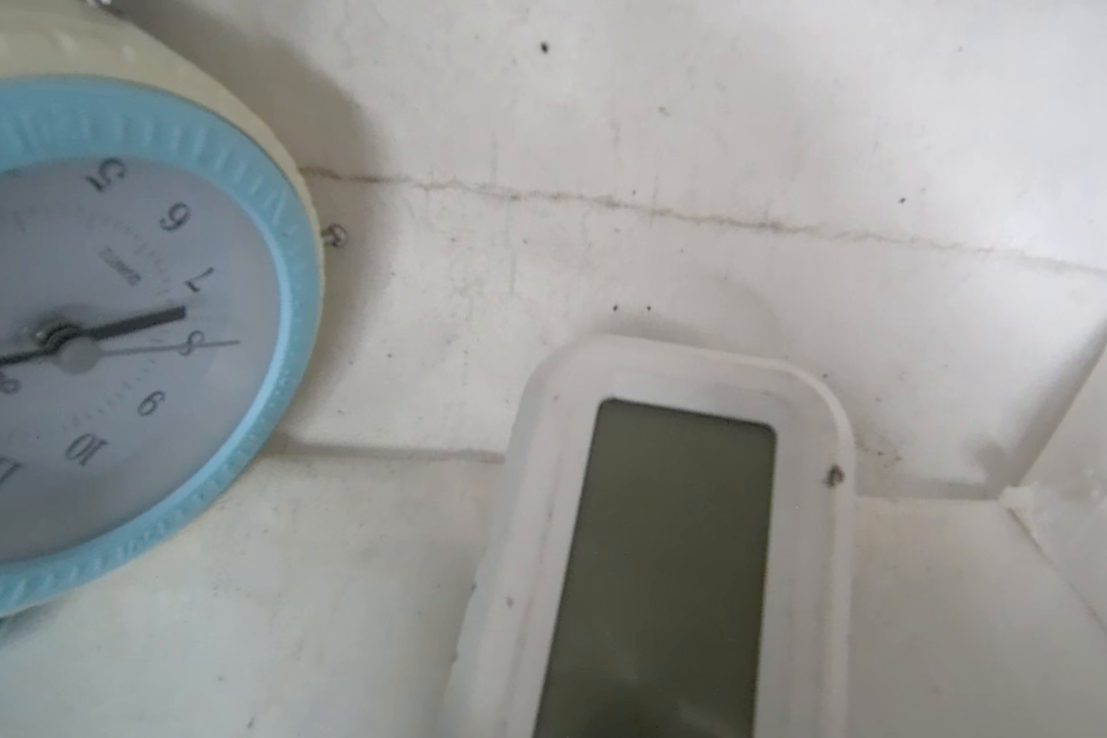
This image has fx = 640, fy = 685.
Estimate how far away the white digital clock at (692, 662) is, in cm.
8.6
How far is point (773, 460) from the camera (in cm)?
9.7
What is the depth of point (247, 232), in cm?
10.0
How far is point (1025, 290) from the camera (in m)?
0.141
